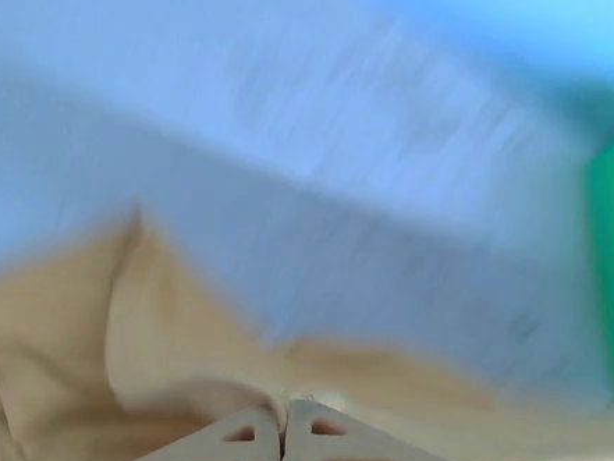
(1) From the camera, how far is the spot at 309,383?
1) 664 mm
2) 189 mm
3) 354 mm
4) 101 mm
Solution: 3
(2) From the camera, how far is the spot at 71,56?
1) 807 mm
2) 506 mm
3) 317 mm
Solution: 3
(3) Give the depth of the spot at 483,48 relative to the camera.
1) 415 mm
2) 699 mm
Solution: 2
(4) How much farther from the camera is the spot at 429,222 than the spot at 43,163?
1) 187 mm
2) 1896 mm
3) 876 mm
4) 405 mm
Solution: 1
(5) Between the spot at 173,78 and the spot at 394,252, what's closest to the camera?
1) the spot at 173,78
2) the spot at 394,252
Solution: 1
